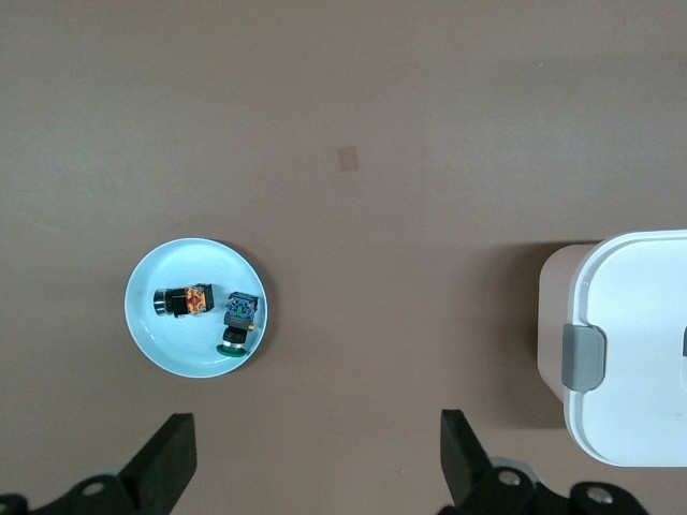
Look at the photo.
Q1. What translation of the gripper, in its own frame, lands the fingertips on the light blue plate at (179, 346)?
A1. Left 21.4 cm; down 8.4 cm; forward 38.4 cm

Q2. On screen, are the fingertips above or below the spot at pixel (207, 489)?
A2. Above

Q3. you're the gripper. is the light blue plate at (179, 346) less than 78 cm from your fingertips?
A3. Yes

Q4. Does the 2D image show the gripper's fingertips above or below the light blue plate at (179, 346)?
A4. Below

